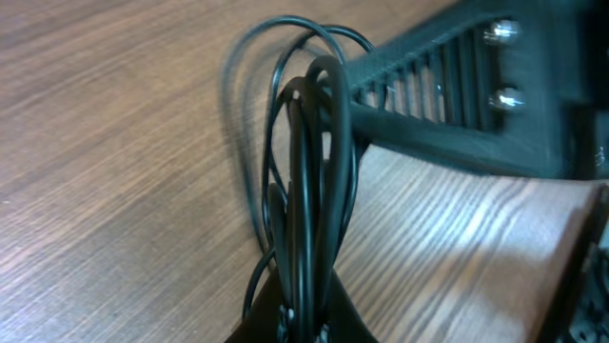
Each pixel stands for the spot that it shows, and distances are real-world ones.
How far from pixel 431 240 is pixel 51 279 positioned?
310 mm

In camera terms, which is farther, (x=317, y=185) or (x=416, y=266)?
(x=416, y=266)

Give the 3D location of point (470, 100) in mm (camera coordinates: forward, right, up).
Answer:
(103, 56, 24)

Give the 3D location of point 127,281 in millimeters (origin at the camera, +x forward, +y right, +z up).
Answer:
(214, -124, -76)

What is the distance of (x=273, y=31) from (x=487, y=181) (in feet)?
0.954

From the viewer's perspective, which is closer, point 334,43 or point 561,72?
point 561,72

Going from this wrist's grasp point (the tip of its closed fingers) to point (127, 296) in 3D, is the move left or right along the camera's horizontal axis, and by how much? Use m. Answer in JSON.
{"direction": "left", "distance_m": 0.121}

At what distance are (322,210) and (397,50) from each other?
62 mm

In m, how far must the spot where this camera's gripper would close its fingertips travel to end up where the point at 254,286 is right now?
0.159

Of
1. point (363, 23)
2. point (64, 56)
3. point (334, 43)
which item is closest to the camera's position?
point (64, 56)

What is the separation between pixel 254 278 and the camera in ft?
0.791

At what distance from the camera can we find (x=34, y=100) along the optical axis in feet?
0.751

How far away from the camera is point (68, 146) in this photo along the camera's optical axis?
0.227m

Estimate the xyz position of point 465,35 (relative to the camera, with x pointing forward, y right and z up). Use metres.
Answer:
(0.103, 0.054, 0.046)

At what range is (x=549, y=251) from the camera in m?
0.353

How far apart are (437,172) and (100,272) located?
317 mm

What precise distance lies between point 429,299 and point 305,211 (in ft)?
0.846

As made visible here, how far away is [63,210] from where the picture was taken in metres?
0.214

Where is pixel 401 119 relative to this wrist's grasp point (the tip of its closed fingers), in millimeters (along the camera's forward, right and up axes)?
(9, 33, 52)

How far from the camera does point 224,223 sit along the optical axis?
247mm

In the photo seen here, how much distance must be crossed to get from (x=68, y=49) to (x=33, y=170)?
103 millimetres

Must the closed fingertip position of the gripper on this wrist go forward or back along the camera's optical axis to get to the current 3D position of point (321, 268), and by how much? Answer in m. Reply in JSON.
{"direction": "back", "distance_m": 0.019}

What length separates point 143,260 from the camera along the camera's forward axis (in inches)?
8.70

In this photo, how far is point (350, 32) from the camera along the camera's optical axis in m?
0.351

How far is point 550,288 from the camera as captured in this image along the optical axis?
0.337 meters

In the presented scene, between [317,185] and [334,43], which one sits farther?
[334,43]

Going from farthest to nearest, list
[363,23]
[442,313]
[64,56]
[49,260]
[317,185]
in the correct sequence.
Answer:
1. [363,23]
2. [442,313]
3. [64,56]
4. [49,260]
5. [317,185]
